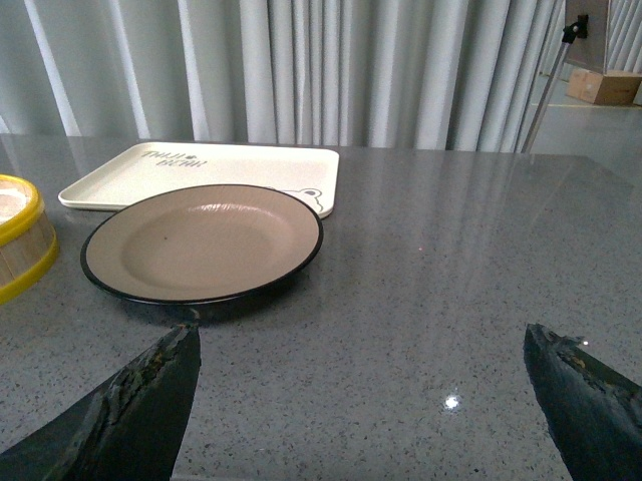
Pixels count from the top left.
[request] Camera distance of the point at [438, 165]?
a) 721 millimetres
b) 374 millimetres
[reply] a)
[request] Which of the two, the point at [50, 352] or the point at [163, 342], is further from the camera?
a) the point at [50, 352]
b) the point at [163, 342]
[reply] a)
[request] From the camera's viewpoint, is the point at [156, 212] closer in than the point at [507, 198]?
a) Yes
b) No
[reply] a)
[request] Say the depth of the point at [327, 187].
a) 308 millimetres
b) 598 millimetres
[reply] b)
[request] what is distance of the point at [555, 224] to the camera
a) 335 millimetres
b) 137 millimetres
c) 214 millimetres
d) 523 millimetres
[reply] d)
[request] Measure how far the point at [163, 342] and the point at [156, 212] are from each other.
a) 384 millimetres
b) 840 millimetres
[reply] a)
